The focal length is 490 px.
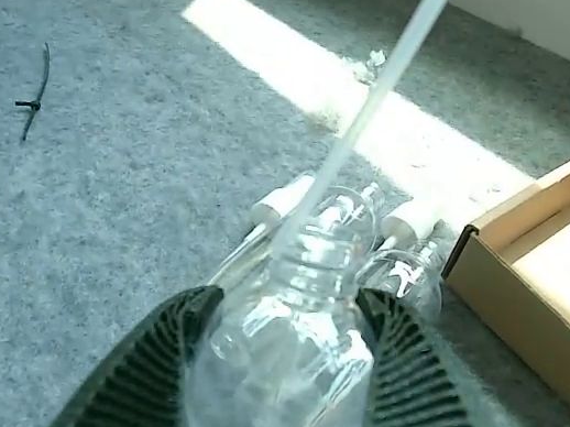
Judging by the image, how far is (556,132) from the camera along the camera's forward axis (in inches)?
13.46

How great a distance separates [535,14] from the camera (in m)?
0.420

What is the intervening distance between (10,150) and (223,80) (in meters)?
0.142

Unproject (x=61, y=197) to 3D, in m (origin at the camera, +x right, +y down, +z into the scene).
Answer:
(-0.118, -0.009, 0.267)

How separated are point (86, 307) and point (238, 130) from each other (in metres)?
0.144

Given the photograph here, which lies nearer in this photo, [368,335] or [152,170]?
[368,335]

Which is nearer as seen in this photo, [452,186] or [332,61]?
[452,186]

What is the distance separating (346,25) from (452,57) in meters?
0.094

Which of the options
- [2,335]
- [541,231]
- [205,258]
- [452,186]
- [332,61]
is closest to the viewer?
[2,335]

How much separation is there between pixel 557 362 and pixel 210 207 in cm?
17.8

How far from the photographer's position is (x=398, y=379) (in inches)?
3.65

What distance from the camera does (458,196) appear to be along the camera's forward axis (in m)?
0.290

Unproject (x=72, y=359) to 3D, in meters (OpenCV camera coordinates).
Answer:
(-0.087, 0.060, 0.208)

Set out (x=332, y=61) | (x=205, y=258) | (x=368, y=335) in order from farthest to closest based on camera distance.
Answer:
(x=332, y=61), (x=205, y=258), (x=368, y=335)

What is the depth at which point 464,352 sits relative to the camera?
22.2 cm

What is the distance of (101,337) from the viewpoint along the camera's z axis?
0.216 meters

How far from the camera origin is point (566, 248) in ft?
0.872

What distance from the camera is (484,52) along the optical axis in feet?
1.353

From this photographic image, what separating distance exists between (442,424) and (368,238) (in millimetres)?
167

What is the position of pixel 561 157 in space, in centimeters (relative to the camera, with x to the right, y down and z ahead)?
(18.3, -3.7, 32.2)

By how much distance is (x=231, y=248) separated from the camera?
25.2 cm

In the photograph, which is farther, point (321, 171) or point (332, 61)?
point (332, 61)

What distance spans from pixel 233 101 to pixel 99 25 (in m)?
0.141
